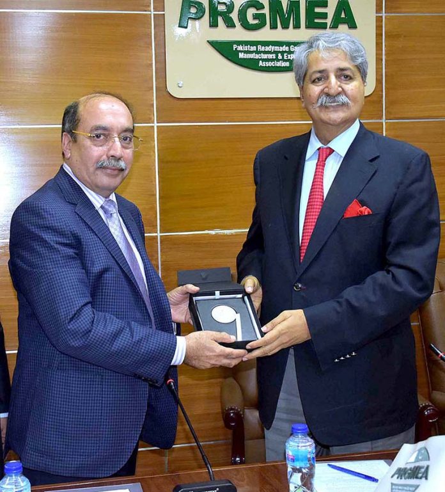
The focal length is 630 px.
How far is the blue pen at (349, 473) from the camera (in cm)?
161.4
